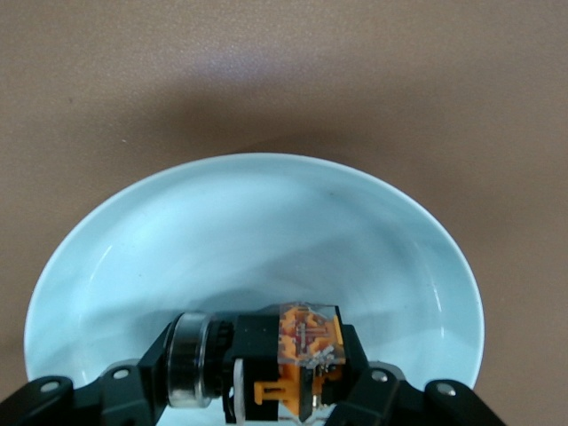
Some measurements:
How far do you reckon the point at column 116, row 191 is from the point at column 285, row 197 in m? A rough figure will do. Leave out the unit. 0.07
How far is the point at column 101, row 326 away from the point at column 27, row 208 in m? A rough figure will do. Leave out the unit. 0.06
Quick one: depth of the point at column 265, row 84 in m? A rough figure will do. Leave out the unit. 0.12
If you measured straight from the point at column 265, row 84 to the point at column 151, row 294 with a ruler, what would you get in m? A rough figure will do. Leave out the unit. 0.10
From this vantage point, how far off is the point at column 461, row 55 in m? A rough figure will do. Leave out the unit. 0.12
